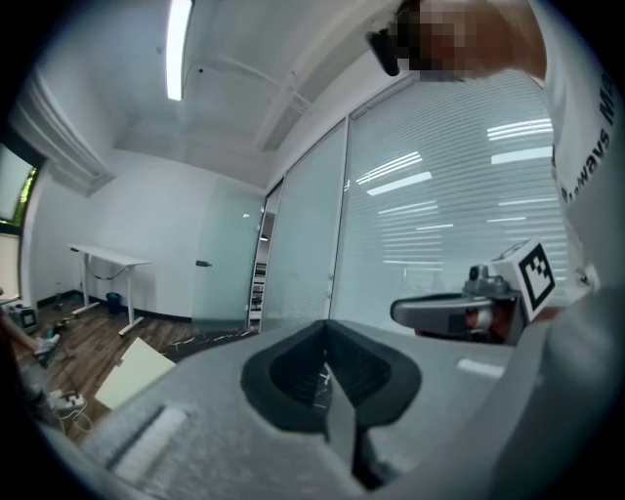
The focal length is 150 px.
How far is the spot at (280, 185) from me, looking through this camera (feet)? Answer in JSON. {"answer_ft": 6.7}
What's the depth of the spot at (411, 245) in this frame (feet)? Answer in JSON. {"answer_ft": 1.6}
Determine the distance from the spot at (216, 222) to the spot at (216, 229). Report lengths in feet. Answer in JSON. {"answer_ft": 0.4}
Say which is more distant from the camera: the spot at (336, 241) or the spot at (201, 264). Answer in JSON. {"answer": "spot at (201, 264)"}
So how far away from us is the spot at (216, 222) in this picture (feet)? Answer in JSON. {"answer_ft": 6.3}
Let me know the depth of the spot at (374, 203). Report lengths in feet. Answer in JSON. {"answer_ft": 2.1}
From this vantage point, how far off is the spot at (216, 229) (feet)? Answer in JSON. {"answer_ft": 6.3}
